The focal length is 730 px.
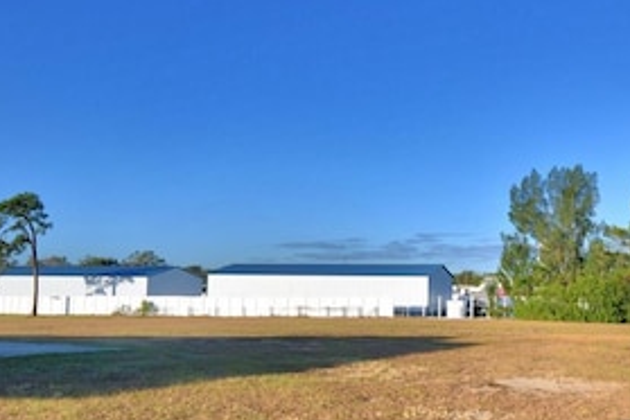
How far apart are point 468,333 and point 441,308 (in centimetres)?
2480

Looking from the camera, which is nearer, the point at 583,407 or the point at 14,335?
the point at 583,407

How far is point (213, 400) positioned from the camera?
10.0m

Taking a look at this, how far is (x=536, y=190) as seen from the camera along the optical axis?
52172mm

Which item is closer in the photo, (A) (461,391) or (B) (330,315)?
(A) (461,391)

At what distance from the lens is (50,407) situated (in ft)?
30.8

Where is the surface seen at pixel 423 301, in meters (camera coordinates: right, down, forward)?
(8.31, 6.98, 54.61)

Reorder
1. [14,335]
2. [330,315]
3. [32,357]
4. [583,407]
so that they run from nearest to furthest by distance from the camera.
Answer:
[583,407] < [32,357] < [14,335] < [330,315]

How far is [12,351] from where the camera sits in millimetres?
17876

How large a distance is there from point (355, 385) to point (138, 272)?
51601 mm

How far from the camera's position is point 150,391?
10959 millimetres

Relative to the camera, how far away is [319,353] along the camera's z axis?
1884 cm

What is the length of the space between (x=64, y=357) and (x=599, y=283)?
31519 millimetres

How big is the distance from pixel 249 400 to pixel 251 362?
19.8 feet

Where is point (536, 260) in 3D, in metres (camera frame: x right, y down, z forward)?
(15.94, 3.67, 50.86)

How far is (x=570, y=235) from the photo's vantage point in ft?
163

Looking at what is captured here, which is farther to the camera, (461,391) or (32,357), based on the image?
(32,357)

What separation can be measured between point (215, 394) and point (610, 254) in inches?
1613

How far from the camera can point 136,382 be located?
39.6ft

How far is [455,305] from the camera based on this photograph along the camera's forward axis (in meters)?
51.2

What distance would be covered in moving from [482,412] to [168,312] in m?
47.2

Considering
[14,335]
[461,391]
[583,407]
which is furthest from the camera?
[14,335]

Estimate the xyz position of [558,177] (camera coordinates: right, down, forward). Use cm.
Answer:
(1774, -235, 5147)
